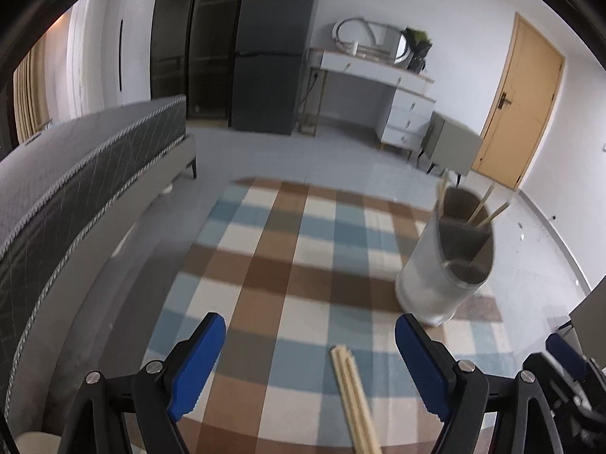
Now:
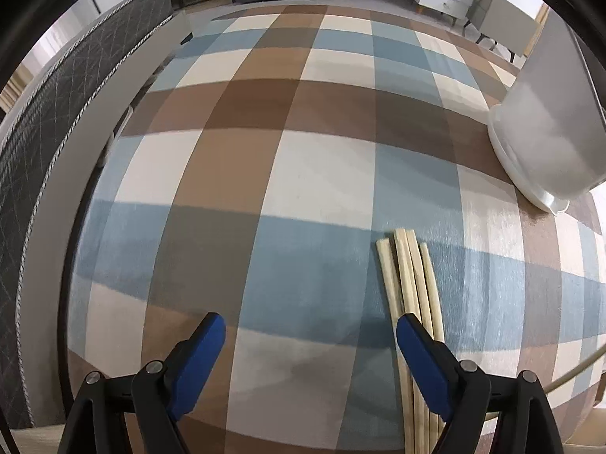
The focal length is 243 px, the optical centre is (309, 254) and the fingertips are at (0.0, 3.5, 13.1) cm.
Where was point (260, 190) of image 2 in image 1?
[276, 326]
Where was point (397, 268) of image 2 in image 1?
[338, 362]
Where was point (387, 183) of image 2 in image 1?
[334, 324]
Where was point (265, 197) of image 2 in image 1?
[278, 329]
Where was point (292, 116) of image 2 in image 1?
[289, 288]
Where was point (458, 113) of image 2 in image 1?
[377, 279]
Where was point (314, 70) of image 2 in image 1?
[300, 256]
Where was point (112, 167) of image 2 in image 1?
[180, 291]
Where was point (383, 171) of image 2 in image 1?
[332, 318]
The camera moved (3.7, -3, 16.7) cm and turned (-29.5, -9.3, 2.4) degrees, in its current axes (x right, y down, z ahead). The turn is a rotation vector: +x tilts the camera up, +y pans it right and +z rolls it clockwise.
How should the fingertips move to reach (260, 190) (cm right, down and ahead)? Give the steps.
Match in image 1: (276, 326)
Lens distortion: small
Corrected for the turn = (276, 326) rotated by (29.5, 9.3, -2.4) degrees = (317, 198)
Disparity in x = 317 − 260 = 57 px
Pixels from centre = 317 − 309 = 8 px
Depth = (focal length × move right − pixels from centre × move ahead) ÷ disparity = (243 × 3.7 − 8 × 16.7) ÷ 57 = (899.1 − 133.6) ÷ 57 = 765.5 ÷ 57 = 13.4 cm
Right of the camera ≈ -2.8 cm
Down from the camera ≈ -3.7 cm
Offset = (right, down, depth) − fingertips = (-2.8, -3.7, 13.4) − (0.0, 3.5, 13.1) = (-2.8, -7.2, 0.3) cm
Between the fingers? no
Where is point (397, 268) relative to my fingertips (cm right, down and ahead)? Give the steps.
Match in image 1: (338, 362)
Lens distortion: too large to triangulate
Depth by eye ≈ 12.5 cm
Right of the camera ≈ 4.7 cm
Down from the camera ≈ 0.7 cm
Offset = (right, down, depth) − fingertips = (4.7, 0.7, 12.5) − (0.0, 3.5, 13.1) = (4.7, -2.8, -0.6) cm
Between the fingers? no
